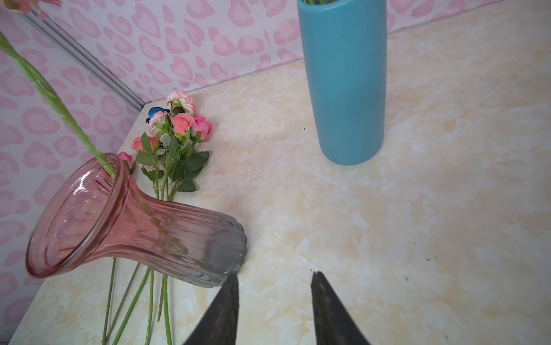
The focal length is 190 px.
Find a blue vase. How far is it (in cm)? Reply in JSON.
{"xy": [343, 28], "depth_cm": 15.5}
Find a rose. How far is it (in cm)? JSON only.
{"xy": [178, 98], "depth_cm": 51.2}
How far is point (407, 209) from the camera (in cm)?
25.6
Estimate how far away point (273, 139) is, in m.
0.405
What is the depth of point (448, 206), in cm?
24.1
